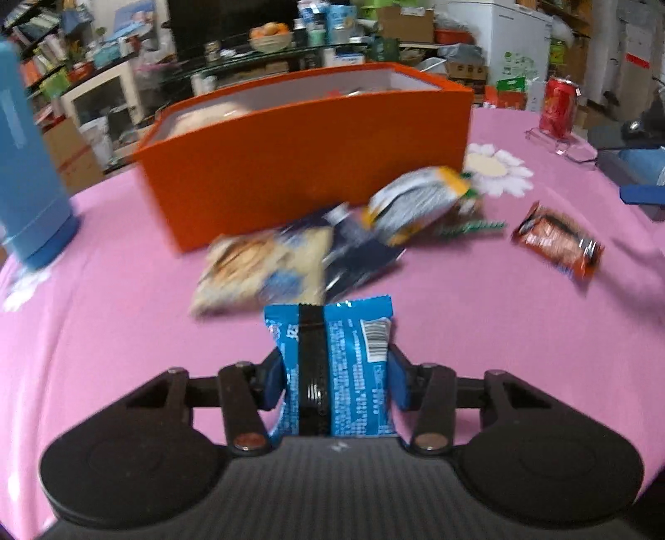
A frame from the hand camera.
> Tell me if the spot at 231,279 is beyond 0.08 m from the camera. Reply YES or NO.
YES
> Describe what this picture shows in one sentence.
A black gripper holds a small packaged item above a table with a pink cloth, with more snack packets and a large open box beyond it and a cluttered room behind.
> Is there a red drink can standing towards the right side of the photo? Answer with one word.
Yes
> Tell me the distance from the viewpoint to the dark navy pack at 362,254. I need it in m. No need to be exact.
0.20 m
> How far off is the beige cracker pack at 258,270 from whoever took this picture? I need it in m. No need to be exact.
0.19 m
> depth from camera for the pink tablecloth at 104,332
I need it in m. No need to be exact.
0.19 m
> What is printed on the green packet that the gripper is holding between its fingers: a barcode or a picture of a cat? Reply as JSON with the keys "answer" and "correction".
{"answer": "a barcode", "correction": "The packet held by the gripper is blue, not green."}
